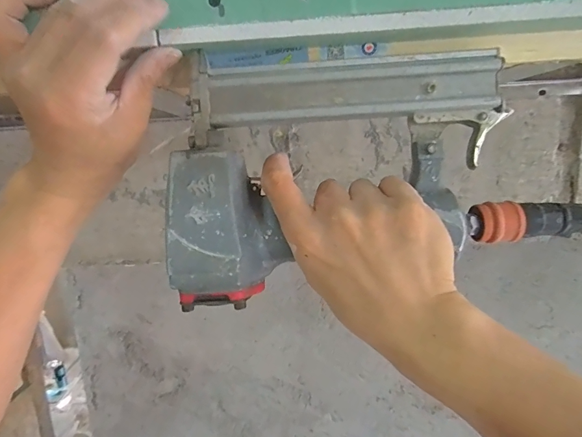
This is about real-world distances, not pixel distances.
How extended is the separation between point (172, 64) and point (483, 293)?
0.676 m

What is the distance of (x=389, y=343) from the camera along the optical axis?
21.6cm

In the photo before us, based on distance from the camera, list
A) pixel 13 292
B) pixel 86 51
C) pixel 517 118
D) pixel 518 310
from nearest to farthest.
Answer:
pixel 86 51 < pixel 13 292 < pixel 517 118 < pixel 518 310

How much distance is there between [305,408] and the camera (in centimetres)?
74.8

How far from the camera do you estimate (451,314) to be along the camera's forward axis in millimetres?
209

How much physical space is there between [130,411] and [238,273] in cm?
70.1

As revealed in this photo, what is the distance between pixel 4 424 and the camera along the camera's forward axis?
1.807m

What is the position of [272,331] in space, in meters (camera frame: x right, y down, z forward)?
(-0.038, 0.223, 0.718)

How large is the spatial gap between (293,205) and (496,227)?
13.8 cm

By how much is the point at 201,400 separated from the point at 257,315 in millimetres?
225

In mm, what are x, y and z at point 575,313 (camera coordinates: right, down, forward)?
(528, 177, 703)

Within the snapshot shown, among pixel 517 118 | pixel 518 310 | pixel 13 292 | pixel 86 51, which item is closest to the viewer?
pixel 86 51

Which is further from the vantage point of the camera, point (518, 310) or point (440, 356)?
point (518, 310)

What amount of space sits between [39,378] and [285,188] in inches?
93.59

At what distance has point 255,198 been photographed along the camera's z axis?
0.254 m

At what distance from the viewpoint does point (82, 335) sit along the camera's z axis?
0.721 metres

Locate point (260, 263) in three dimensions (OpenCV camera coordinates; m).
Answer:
(-0.021, 0.031, 0.250)

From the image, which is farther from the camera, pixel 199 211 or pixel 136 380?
pixel 136 380

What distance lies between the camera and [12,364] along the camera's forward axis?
23.8 cm

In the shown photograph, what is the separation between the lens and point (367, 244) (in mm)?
215

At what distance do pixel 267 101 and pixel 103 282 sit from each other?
23.38 inches

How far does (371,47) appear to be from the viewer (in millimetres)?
262
